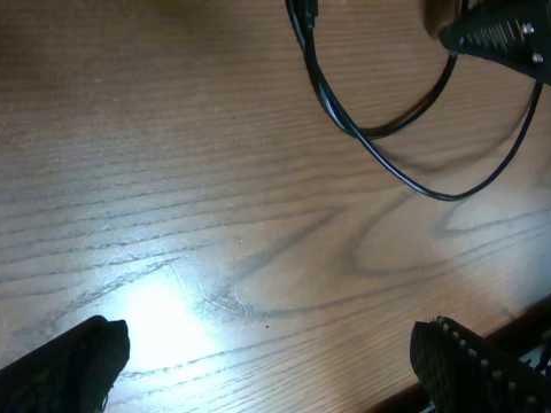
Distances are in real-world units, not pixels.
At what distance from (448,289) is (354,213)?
0.476ft

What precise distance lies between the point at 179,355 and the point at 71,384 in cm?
16.2

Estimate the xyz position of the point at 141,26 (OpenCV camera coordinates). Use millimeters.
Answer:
(-63, -84, 174)

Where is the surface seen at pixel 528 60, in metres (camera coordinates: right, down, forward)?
(0.141, -0.081, 0.207)

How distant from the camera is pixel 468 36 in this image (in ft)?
0.745

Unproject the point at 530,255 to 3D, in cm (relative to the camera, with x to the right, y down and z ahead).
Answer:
(27.1, 5.2, 39.4)

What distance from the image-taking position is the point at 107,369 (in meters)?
0.091

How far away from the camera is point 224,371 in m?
0.246

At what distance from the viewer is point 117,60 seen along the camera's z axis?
0.172m

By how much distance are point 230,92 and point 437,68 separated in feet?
0.526

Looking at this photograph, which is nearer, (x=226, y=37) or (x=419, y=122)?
(x=226, y=37)

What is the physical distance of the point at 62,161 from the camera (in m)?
0.172

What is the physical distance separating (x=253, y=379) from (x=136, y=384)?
8.0 centimetres

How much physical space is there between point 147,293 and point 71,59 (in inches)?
4.88

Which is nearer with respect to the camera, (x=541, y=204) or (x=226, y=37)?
(x=226, y=37)

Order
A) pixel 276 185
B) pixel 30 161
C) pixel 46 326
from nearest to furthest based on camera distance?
pixel 30 161 < pixel 46 326 < pixel 276 185

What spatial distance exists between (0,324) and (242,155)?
147 millimetres

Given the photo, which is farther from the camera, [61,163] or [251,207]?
[251,207]

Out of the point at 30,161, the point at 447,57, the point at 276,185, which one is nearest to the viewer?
the point at 30,161

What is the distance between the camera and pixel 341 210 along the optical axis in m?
0.258

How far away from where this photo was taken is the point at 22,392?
0.200 feet

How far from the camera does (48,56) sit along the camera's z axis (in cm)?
16.0

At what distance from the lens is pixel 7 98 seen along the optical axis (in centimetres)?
15.6
